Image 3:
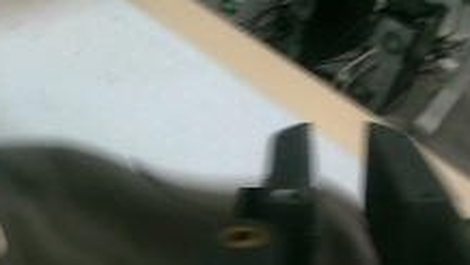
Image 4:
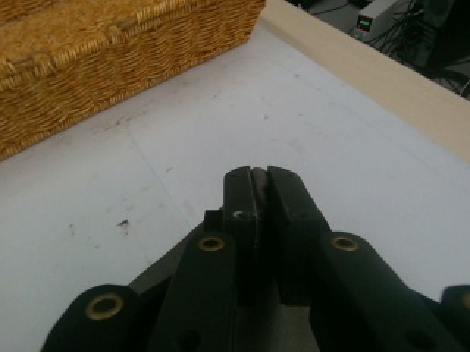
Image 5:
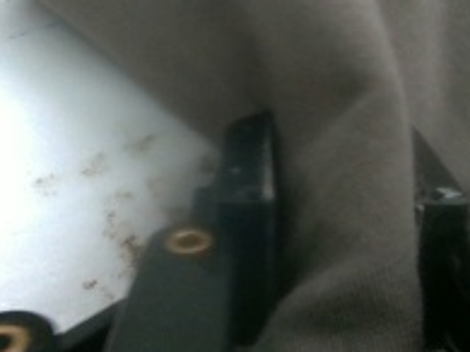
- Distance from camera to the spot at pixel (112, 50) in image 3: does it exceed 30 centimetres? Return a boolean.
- true
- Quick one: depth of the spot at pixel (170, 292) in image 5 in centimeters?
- 6.5 centimetres
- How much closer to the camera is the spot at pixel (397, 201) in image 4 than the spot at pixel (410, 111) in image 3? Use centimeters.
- 137.4 centimetres
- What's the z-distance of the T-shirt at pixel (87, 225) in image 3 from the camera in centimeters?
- 28.8 centimetres
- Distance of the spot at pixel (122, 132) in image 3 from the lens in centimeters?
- 35.4 centimetres
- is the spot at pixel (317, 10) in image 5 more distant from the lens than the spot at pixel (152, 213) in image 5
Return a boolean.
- false
